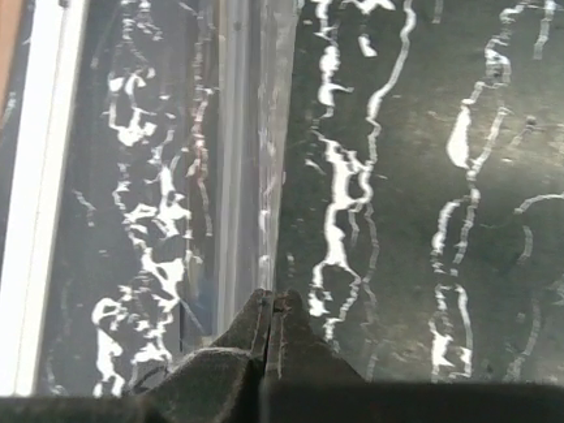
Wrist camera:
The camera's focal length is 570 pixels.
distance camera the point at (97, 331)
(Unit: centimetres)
Roughly 34.6 centimetres from the viewpoint.
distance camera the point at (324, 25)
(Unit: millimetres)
Roughly 283 millimetres from the viewpoint.
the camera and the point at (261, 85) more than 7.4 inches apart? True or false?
True.
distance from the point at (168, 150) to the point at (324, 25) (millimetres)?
Straight line: 109 millimetres.
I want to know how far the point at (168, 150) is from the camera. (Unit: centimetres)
It's about 32.0 centimetres away.
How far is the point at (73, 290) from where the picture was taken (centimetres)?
35.1 centimetres.
